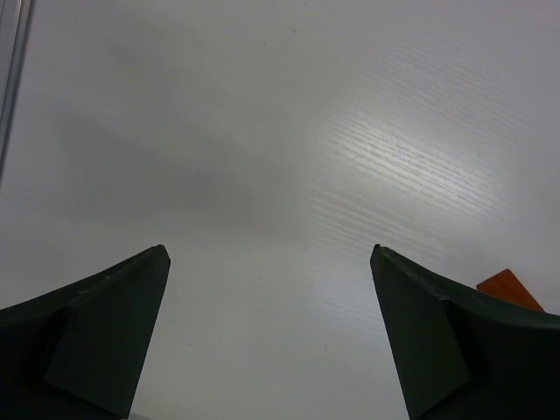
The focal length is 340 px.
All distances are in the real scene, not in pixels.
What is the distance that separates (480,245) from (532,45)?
0.479ft

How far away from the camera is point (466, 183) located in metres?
0.26

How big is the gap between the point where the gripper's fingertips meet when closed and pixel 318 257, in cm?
12.7

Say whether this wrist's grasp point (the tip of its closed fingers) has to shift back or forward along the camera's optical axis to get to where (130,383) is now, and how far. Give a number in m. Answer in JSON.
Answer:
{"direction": "back", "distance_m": 0.036}

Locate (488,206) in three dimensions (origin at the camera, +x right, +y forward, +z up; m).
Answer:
(0.158, 0.261, 0.003)

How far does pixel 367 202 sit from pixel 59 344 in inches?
8.57

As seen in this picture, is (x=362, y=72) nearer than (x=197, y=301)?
Yes

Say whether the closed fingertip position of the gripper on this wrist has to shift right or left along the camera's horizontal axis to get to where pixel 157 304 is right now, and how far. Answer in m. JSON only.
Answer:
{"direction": "left", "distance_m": 0.043}

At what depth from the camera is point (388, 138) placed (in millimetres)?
246

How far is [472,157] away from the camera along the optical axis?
251 millimetres

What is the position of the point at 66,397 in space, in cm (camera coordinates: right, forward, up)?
(-5.1, 8.0, -4.4)

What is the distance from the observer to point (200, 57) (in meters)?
0.23

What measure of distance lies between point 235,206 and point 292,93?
9.1cm

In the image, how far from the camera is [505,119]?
24.4 centimetres

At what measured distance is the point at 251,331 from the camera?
0.29m

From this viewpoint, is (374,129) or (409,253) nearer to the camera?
(374,129)

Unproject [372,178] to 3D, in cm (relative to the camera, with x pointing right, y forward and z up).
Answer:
(6.6, 25.4, 2.3)

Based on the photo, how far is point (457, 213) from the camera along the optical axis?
26.2 centimetres

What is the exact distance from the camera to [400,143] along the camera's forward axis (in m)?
0.25

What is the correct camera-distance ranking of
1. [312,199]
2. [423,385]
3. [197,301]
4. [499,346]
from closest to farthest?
1. [499,346]
2. [423,385]
3. [312,199]
4. [197,301]

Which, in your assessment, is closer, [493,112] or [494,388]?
[494,388]

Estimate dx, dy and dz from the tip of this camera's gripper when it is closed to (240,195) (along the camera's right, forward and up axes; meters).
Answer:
(-0.025, 0.106, 0.030)

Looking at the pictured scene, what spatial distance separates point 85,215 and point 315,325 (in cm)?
20.2

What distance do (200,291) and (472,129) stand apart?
9.45 inches

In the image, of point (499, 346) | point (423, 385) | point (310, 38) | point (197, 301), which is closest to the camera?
point (499, 346)

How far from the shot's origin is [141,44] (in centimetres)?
22.7

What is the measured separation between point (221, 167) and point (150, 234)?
7.7cm
